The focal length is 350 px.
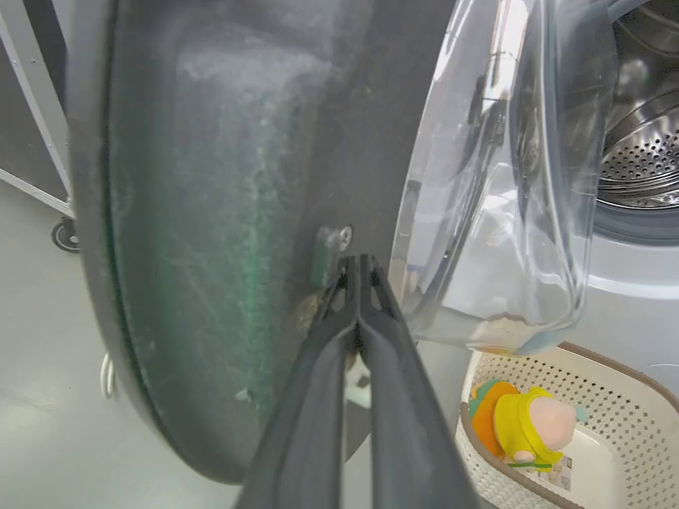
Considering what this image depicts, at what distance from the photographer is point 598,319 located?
0.514 meters

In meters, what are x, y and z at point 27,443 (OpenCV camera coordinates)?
(-0.515, 0.312, 0.583)

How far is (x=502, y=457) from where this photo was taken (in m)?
0.469

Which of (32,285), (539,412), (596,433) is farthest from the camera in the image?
(32,285)

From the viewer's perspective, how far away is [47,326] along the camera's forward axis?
30.71 inches

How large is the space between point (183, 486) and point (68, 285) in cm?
61.1

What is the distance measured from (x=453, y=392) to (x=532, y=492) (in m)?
0.237

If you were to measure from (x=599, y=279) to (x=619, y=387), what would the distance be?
0.545 feet

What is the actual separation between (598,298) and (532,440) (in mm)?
234

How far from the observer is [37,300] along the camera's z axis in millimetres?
835

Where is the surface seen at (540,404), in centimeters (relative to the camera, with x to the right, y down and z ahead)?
(28.2, 21.3, 46.4)

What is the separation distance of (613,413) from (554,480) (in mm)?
143

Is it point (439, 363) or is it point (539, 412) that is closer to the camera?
point (539, 412)

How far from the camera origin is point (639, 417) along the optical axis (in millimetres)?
479

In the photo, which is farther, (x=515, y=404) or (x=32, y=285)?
(x=32, y=285)

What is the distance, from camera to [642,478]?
45.8cm

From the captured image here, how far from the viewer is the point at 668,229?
420 millimetres

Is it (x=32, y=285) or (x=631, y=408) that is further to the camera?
(x=32, y=285)

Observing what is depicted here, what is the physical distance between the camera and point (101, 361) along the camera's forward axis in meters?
0.708

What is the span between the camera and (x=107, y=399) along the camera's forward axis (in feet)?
2.119

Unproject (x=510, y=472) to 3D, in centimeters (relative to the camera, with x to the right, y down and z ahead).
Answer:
(19.2, 24.8, 37.4)

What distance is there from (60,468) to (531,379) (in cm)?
77.0

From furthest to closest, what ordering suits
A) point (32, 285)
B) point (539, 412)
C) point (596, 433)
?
point (32, 285) > point (596, 433) > point (539, 412)
